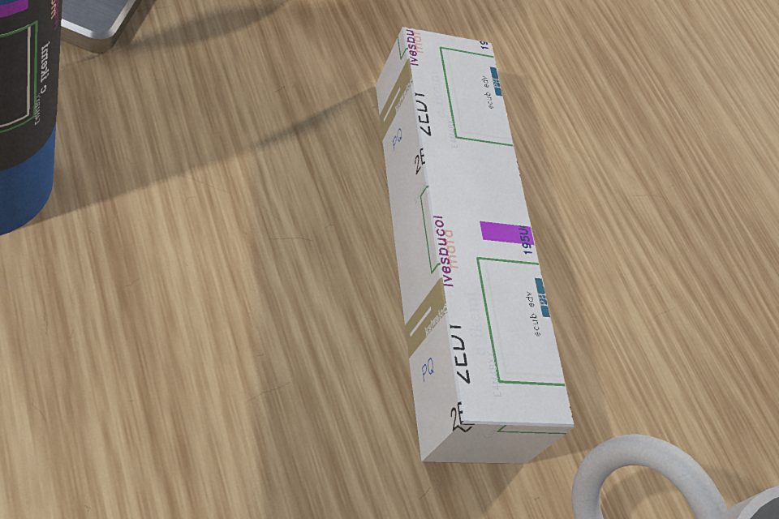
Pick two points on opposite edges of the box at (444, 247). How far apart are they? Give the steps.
Real size: about 5.9 cm
Opposite edges: (396, 253), (532, 237)
Size in pixels = sqrt((532 - 396)^2 + (253 - 237)^2) = 137 px
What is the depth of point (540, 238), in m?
0.423
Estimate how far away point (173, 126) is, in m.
0.387
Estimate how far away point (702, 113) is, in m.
0.516
